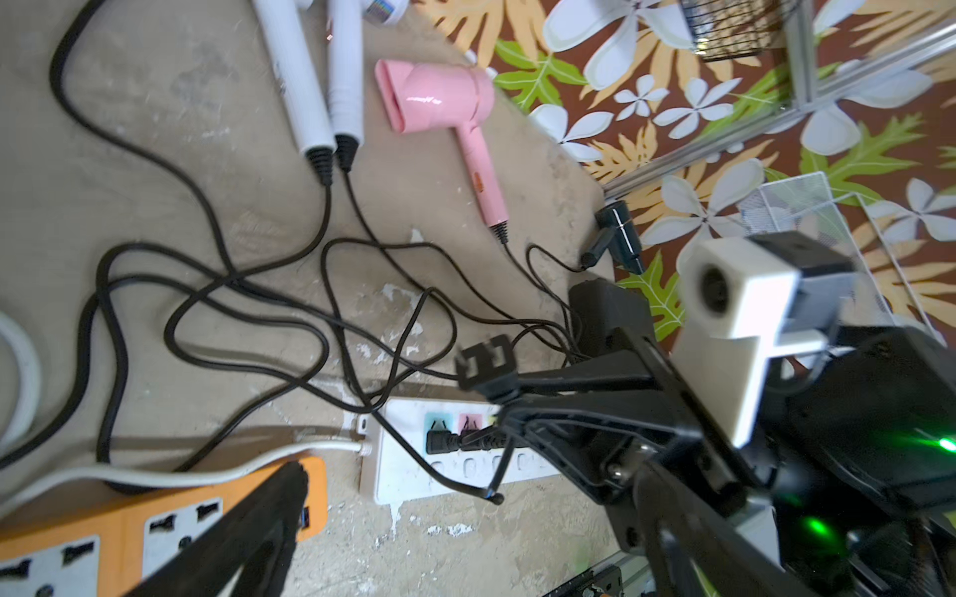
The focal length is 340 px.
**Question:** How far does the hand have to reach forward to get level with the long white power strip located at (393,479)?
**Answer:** The long white power strip located at (393,479): 12.0 centimeters.

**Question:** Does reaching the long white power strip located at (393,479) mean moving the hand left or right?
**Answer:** Should be left.

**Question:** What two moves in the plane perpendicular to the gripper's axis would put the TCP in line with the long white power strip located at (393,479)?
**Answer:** The alignment correction needed for the long white power strip located at (393,479) in gripper coordinates is 6.7 centimeters left and 16.6 centimeters down.

